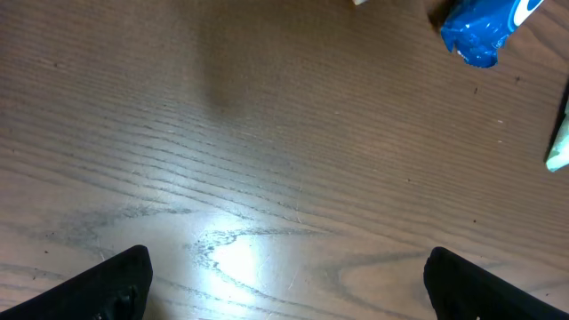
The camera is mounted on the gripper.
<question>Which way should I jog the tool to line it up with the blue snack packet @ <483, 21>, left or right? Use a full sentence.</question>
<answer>To bring the tool in line with the blue snack packet @ <483, 21>, nudge it right.</answer>
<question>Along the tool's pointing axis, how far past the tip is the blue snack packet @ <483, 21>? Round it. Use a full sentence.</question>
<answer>The forward distance from the fingertips along the tool axis to the blue snack packet @ <483, 21> is 5 inches.</answer>
